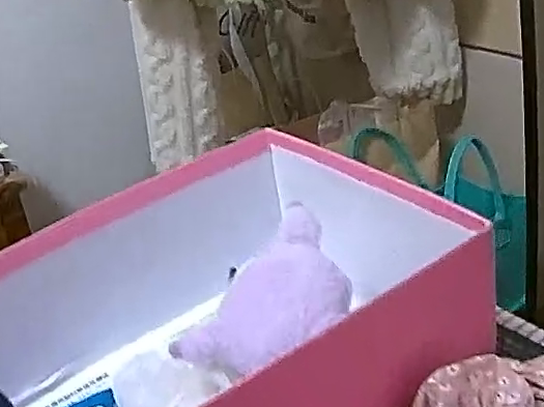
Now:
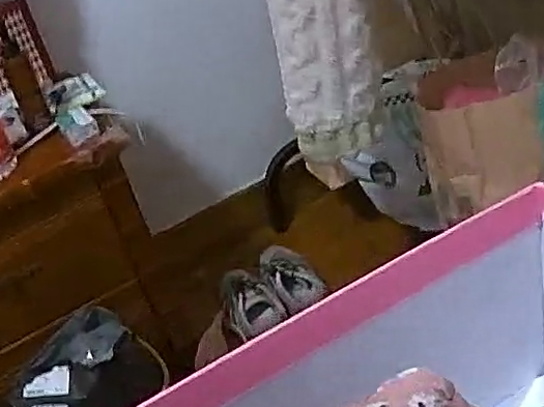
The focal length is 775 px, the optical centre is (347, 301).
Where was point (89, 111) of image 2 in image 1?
out of view
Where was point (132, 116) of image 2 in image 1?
[26, 168]
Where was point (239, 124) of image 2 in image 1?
[114, 184]
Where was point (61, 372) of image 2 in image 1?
out of view
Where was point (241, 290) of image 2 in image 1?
hidden
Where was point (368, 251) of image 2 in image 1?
hidden
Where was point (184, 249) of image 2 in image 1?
hidden
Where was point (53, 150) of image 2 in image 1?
out of view
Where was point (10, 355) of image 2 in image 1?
out of view
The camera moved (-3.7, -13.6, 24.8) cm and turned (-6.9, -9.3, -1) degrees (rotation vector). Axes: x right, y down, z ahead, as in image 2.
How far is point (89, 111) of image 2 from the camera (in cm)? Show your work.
Same point in image 1: out of view, so can't triangulate
Depth ≈ 102.0 cm
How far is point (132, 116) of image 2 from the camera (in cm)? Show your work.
Same point in image 1: (26, 168)
Lens distortion: too large to triangulate
Depth ≈ 135.8 cm
